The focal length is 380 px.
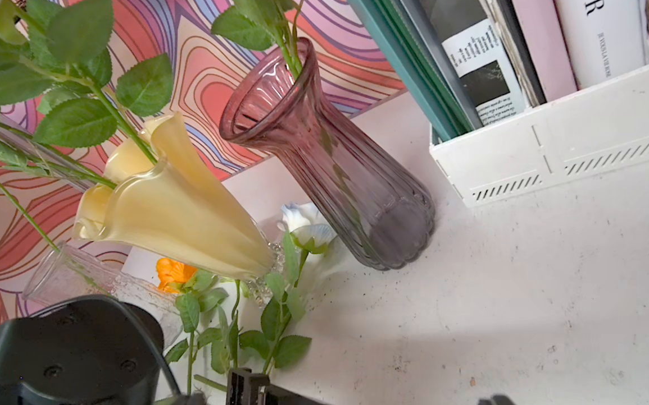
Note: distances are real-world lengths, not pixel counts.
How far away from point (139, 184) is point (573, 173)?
1.249ft

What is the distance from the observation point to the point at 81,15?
0.762 ft

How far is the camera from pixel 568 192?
12.59 inches

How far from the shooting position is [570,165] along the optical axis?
0.310 m

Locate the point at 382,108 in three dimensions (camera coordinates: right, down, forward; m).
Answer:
(0.090, -0.133, 0.569)

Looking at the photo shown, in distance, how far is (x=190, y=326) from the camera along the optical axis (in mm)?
554

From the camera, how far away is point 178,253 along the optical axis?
0.407m

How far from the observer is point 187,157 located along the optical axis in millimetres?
391

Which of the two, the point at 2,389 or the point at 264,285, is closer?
the point at 2,389

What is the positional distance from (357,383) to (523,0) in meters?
0.321

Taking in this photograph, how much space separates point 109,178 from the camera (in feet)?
1.429

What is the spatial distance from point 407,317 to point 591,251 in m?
0.165

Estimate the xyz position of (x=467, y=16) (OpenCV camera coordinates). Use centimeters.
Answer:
(10.5, -12.7, 26.9)

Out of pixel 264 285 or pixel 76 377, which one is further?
pixel 264 285

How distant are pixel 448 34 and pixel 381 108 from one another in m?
0.289

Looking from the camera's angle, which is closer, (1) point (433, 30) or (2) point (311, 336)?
(1) point (433, 30)

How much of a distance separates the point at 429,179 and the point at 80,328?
0.353 metres

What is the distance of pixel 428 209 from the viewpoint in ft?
1.256

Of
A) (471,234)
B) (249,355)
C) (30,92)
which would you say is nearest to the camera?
(30,92)

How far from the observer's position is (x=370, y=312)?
39.0 cm

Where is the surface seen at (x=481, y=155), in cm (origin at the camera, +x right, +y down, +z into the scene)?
(13.8, -3.9, 32.1)

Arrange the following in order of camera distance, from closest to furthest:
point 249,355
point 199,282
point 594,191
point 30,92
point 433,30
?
point 30,92 → point 433,30 → point 594,191 → point 249,355 → point 199,282

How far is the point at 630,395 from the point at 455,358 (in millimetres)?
118
